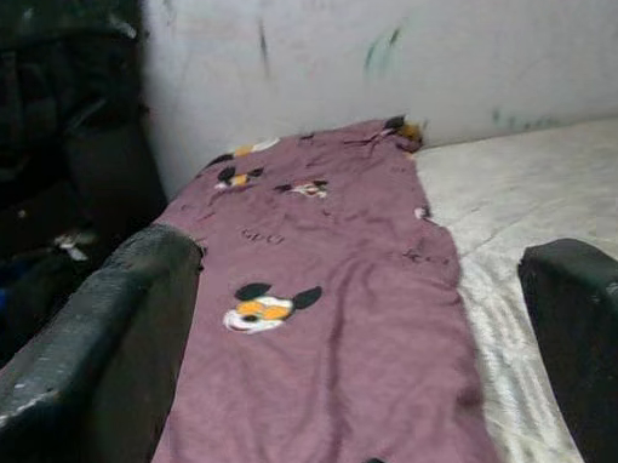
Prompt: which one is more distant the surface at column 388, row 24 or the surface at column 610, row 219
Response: The surface at column 388, row 24.

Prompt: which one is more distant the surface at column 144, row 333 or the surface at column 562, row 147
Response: The surface at column 562, row 147.

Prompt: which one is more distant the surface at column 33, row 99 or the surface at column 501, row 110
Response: The surface at column 501, row 110.

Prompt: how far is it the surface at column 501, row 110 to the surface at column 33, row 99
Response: 109.8 cm.

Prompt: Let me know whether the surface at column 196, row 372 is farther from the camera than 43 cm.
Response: Yes.

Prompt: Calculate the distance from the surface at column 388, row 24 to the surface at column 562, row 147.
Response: 52.2 cm.

